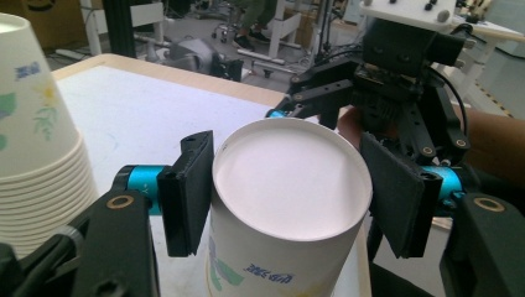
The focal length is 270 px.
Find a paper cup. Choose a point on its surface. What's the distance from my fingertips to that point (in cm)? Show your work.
Where the fingertips would meet: pixel (285, 165), depth ≈ 11.4 cm
Paper cup: pixel (292, 196), depth ≈ 9.0 cm
Forward = object depth - fingertip depth = 9.0 - 11.4 = -2.4 cm
Right of the fingertips ≈ 0.1 cm
Down from the fingertips ≈ 0.9 cm
Straight-line distance = √(forward² + right² + down²) = √((-2.4)² + 0.1² + 0.9²) = 2.6 cm
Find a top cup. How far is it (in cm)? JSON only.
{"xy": [39, 134], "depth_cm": 16.2}
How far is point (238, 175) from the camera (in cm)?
9.3
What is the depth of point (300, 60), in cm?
280.4
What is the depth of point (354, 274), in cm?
24.9
